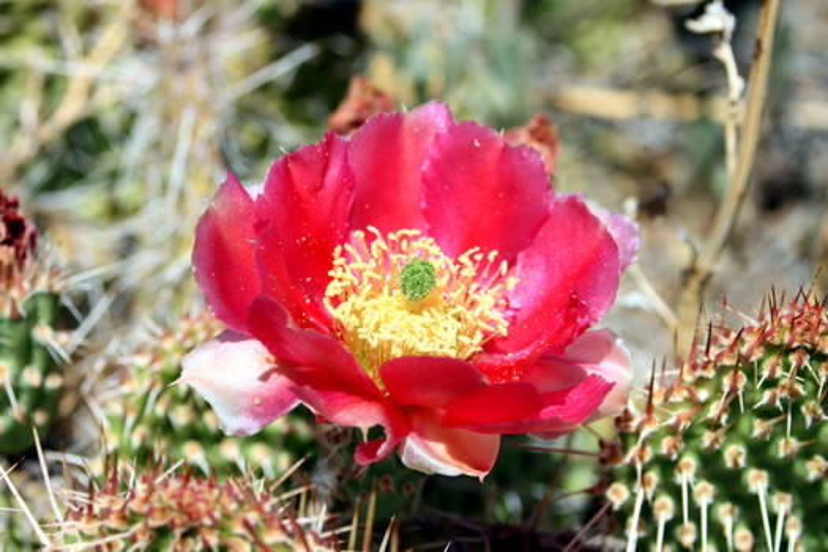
Question: Estimate the camera's range to the cactus flower at [412, 292].
Answer: Roughly 21.1 cm.

Question: Report the depth value at the flower center at [415, 297].
Answer: Roughly 21.1 cm.

Question: Give the 3D distance separating the cactus flower at [412, 292] and the pink petal at [303, 227].
Answer: Roughly 2.0 cm.

Question: Could you estimate how far the pink petal at [303, 227] is from the camera?
Answer: Roughly 20.7 cm.

Question: How far from the camera would you say the surface at [473, 347] is?
Answer: Roughly 21.1 cm.

Question: How far from the camera would you say the surface at [302, 190] is?
Answer: Roughly 20.4 cm.

